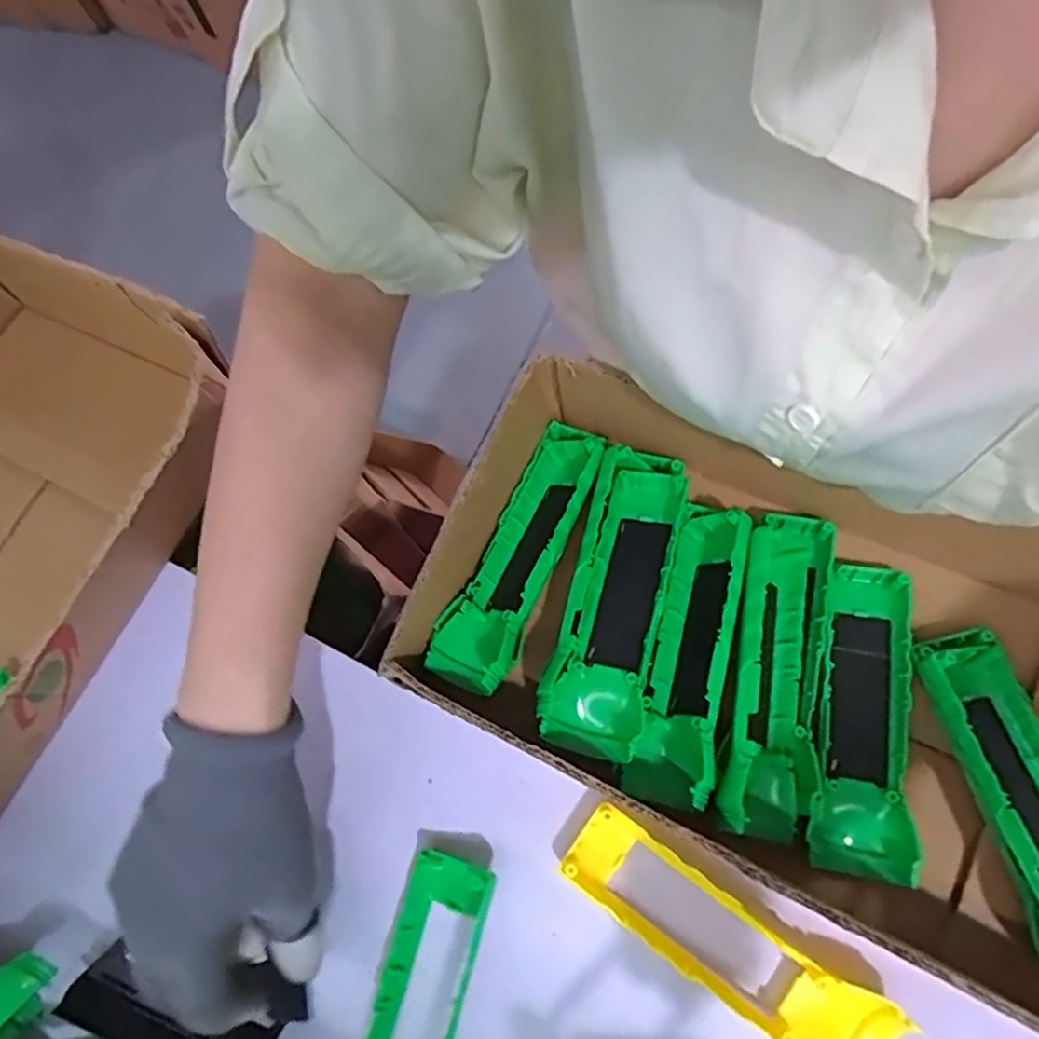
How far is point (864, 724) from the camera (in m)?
0.359
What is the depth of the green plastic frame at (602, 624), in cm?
38.1
